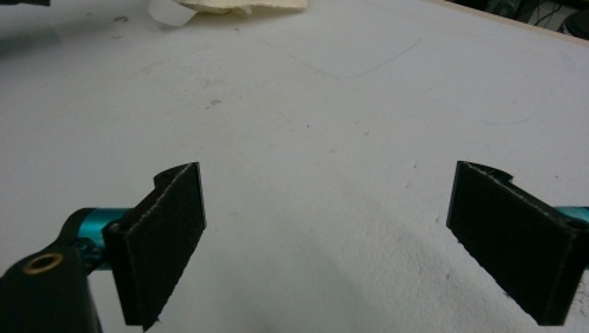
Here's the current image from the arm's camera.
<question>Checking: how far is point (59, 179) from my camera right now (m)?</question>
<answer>0.196 m</answer>
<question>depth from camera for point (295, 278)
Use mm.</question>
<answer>149 mm</answer>
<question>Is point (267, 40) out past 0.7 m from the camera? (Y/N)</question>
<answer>N</answer>
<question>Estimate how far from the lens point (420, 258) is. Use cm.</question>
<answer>15.5 cm</answer>
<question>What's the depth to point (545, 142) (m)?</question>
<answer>0.215 m</answer>
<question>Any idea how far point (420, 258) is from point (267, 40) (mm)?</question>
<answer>271 mm</answer>
